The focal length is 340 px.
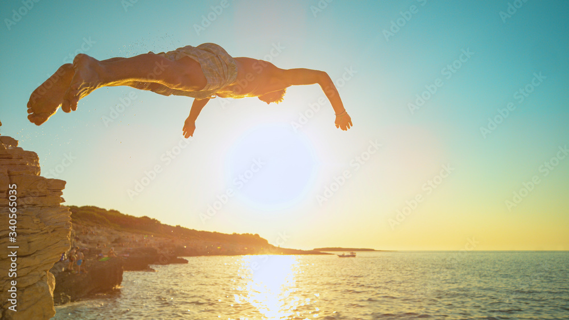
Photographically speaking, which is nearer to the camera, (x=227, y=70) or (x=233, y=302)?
(x=227, y=70)

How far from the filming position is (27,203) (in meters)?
5.88

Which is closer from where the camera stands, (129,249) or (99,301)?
(99,301)

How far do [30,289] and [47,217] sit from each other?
4.21 ft

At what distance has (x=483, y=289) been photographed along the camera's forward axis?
3509cm

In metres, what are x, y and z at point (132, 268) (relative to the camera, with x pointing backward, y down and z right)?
(-49.91, 15.99, -22.32)

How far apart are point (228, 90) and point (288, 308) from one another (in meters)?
22.2

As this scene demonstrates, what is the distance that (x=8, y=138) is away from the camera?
661cm

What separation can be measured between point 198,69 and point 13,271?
5.19 m

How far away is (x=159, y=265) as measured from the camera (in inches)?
2660

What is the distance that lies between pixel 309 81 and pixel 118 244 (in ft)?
221

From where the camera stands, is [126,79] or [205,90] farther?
[205,90]

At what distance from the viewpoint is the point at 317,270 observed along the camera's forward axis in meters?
67.4

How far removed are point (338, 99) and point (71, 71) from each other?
280cm

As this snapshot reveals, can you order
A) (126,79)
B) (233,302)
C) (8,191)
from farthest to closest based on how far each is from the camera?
(233,302) > (8,191) > (126,79)

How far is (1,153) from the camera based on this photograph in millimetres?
5969

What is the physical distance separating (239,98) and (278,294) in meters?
30.5

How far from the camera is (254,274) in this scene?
195 ft

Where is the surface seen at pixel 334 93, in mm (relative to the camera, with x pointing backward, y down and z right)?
(-4133, -811, 607)

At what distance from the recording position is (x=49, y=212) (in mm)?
6094

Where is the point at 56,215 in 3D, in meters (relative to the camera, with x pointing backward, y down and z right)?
(-6.16, 1.01, -4.15)

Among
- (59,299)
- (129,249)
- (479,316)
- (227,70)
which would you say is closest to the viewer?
(227,70)

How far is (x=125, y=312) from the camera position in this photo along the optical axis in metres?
18.2
